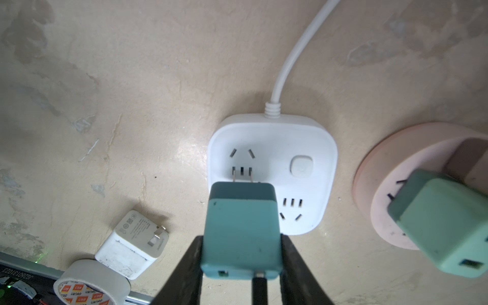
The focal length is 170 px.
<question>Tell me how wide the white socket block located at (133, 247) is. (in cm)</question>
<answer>Approx. 5.0 centimetres.</answer>
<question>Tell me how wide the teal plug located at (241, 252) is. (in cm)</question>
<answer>Approx. 3.8 centimetres.</answer>
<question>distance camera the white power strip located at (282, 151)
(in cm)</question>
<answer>Approx. 12.4 centimetres.</answer>
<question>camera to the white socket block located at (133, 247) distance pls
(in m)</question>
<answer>Approx. 0.176 metres.</answer>
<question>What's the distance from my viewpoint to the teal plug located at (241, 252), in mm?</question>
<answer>Approx. 81 millimetres.</answer>
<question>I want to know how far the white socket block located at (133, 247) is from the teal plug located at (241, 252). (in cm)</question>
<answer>Approx. 15.4 centimetres.</answer>
